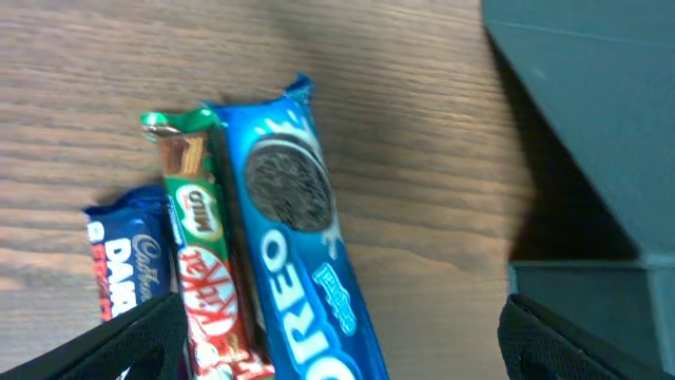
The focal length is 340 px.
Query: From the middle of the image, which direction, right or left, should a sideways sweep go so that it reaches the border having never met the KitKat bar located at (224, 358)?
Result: right
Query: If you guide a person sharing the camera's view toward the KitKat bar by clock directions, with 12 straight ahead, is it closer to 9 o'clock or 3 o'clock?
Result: 9 o'clock
